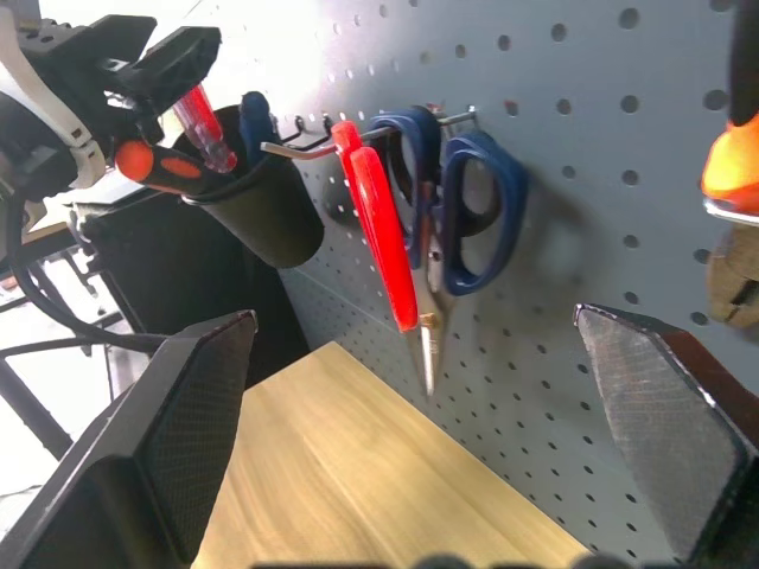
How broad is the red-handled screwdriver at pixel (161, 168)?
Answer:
25 millimeters
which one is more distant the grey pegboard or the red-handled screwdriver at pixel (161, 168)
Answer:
the red-handled screwdriver
